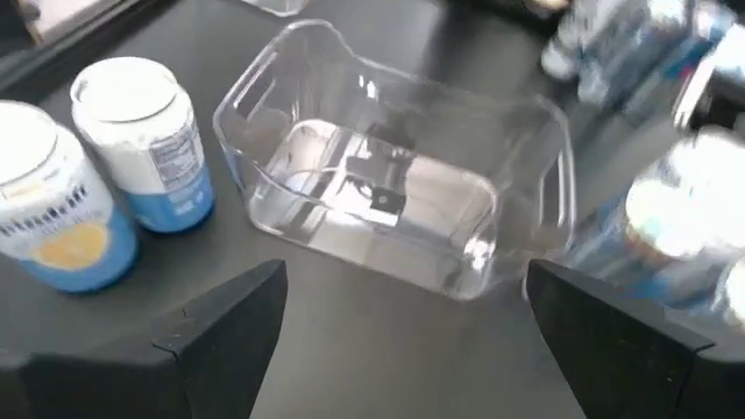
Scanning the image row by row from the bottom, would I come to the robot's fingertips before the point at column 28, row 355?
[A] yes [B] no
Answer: [B]
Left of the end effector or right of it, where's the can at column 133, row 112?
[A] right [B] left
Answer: [B]
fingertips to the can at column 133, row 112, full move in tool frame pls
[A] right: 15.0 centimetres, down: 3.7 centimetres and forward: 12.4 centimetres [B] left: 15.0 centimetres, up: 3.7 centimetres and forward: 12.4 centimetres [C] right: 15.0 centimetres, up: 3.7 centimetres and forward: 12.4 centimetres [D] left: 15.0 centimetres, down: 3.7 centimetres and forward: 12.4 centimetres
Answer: [B]
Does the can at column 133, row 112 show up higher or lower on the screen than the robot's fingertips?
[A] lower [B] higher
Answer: [B]
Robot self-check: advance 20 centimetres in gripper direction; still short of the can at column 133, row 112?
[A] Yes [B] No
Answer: [B]
